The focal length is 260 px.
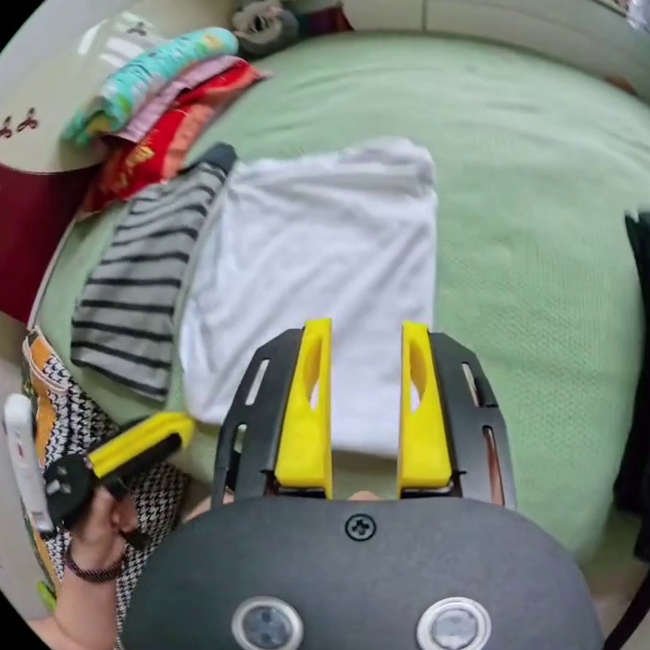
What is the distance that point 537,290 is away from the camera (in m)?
0.197

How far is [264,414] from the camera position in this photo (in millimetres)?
77

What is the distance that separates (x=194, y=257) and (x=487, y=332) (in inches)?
13.95

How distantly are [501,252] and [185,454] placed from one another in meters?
0.424

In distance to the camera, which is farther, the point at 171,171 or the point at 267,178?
the point at 171,171

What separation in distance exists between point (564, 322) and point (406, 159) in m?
0.254

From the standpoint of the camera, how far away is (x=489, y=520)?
3.8 centimetres

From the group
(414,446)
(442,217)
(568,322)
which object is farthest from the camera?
(442,217)

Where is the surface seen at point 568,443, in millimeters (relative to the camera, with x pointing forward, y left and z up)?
(144, -209, -105)

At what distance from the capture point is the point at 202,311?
294 mm

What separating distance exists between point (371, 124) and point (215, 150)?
247mm

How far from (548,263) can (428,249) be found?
13.4 cm

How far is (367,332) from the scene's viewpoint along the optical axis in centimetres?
23.2

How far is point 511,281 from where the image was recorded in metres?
0.208

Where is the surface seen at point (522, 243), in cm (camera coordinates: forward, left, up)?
(21.5, -20.7, 9.0)

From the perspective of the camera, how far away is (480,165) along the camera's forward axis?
26.2 centimetres

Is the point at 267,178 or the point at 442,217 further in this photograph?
the point at 267,178

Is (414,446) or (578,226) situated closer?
(414,446)

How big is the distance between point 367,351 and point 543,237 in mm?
235

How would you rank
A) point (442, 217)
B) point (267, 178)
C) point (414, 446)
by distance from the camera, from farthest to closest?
1. point (267, 178)
2. point (442, 217)
3. point (414, 446)

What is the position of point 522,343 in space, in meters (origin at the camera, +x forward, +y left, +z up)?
(0.189, -0.178, -0.016)

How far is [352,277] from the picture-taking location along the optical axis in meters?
0.253

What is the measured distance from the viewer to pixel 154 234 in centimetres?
31.3
